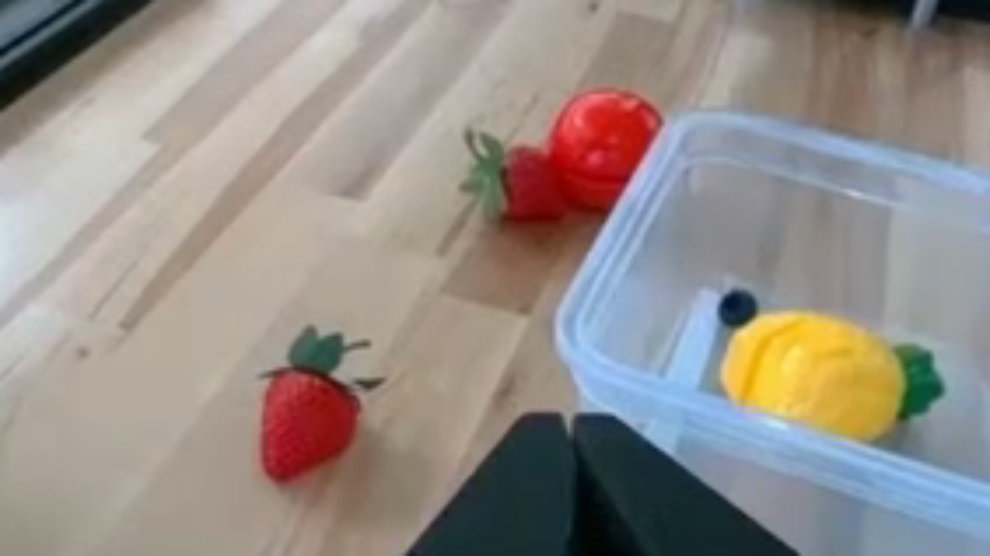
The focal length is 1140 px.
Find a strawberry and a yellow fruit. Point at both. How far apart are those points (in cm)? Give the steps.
Strawberry: pixel (309, 421), depth ≈ 36.5 cm
Yellow fruit: pixel (813, 372), depth ≈ 37.3 cm
Offset across the image ≈ 16.5 cm
Depth offset = 37.3 - 36.5 = 0.8 cm
Distance = √(offset across the image² + depth offset²) = √(16.5² + 0.8²) = 16.5 cm
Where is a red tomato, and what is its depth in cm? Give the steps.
Pixel: (610, 124)
Edge pixels: (567, 191), (627, 92)
Span in pixels = √((627 - 567)² + (191 - 92)²) = 116 px
Real span ≈ 5.0 cm
Depth = focal length × real span / span in pixels = 1140 × 5.0 / 116 = 49.1 cm
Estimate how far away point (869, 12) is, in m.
0.69
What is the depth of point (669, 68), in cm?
61.4
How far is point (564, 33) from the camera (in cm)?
63.7
